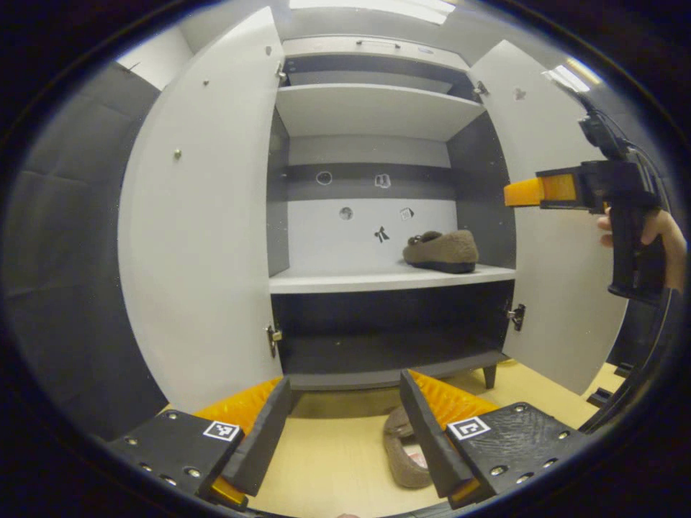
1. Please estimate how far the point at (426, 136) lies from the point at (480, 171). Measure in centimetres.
approx 22.7 centimetres
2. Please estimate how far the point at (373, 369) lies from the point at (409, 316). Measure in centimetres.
approx 25.8 centimetres
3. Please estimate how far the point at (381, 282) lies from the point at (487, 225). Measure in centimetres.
approx 33.0 centimetres
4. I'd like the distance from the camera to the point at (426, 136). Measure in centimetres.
Somewhere near 57.2 centimetres.
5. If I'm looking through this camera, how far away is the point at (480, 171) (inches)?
17.9 inches or so.
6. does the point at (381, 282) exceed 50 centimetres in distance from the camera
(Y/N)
N
